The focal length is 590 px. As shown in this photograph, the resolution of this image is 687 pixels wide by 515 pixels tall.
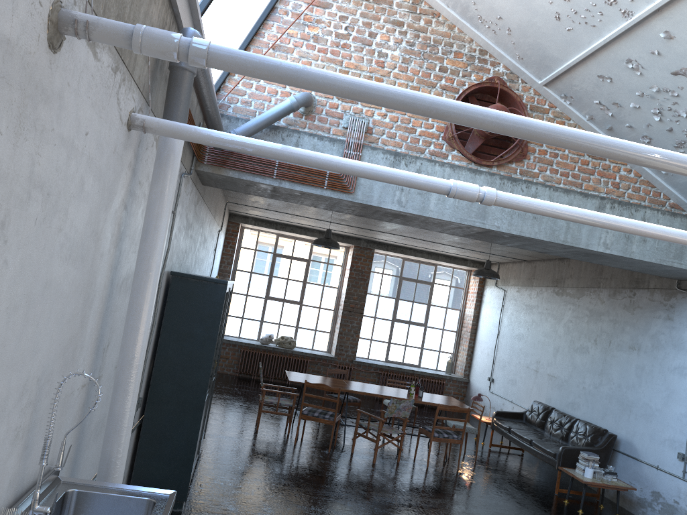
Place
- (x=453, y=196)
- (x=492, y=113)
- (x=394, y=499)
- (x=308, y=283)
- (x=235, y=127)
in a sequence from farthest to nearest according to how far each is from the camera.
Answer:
(x=308, y=283) → (x=394, y=499) → (x=235, y=127) → (x=453, y=196) → (x=492, y=113)

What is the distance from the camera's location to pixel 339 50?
688 cm

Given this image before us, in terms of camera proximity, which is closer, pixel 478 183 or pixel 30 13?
pixel 30 13

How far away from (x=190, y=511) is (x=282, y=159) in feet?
13.3

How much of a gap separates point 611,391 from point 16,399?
30.6ft

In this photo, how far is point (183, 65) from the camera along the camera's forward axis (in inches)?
141

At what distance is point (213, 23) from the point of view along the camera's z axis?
5257 mm

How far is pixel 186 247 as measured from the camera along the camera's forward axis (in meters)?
7.15

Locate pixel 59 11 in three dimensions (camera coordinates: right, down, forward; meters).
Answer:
(-0.97, -0.84, 2.04)

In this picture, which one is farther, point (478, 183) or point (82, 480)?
point (478, 183)

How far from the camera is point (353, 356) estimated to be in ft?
49.5

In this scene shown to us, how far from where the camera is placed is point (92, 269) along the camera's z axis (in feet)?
10.3

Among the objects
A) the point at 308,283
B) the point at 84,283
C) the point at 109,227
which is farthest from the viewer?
the point at 308,283

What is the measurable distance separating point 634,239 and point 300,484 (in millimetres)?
5054

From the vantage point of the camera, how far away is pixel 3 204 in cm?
192

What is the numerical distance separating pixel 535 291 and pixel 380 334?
470cm

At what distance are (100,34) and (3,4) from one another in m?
0.41

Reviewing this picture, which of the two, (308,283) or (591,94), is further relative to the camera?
(308,283)

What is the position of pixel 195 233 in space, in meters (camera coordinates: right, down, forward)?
(-1.94, -0.31, 7.82)

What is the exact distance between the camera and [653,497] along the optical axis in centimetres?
827

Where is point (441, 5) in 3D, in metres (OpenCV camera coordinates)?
(1.15, -2.94, 6.93)

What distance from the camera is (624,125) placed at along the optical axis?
267 inches

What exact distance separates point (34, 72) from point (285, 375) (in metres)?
13.1
